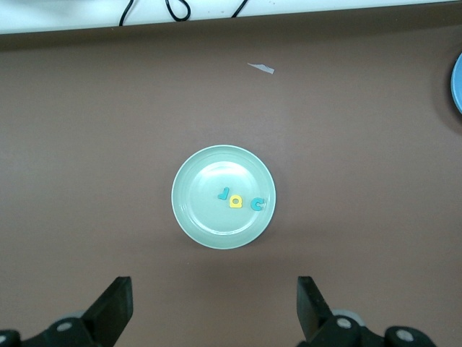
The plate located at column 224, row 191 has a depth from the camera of 55 centimeters.
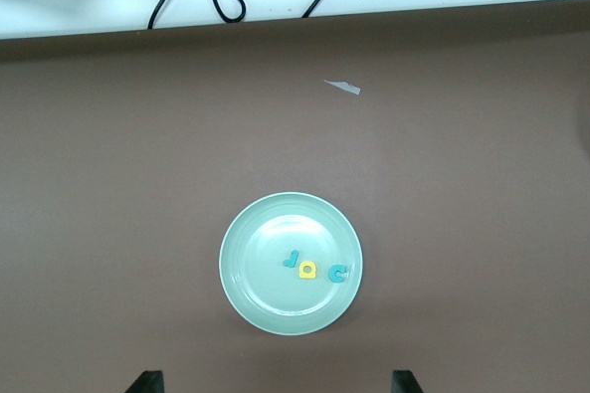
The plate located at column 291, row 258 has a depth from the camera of 55 centimeters.
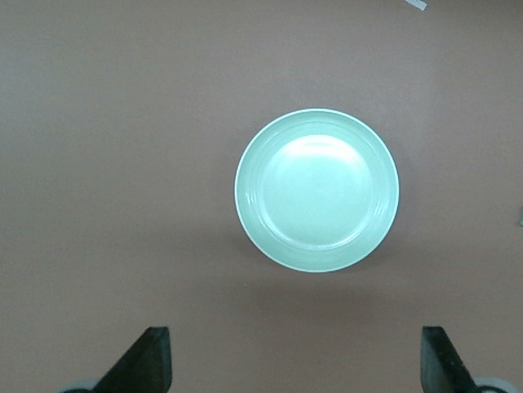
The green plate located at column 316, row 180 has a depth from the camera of 53 centimeters.
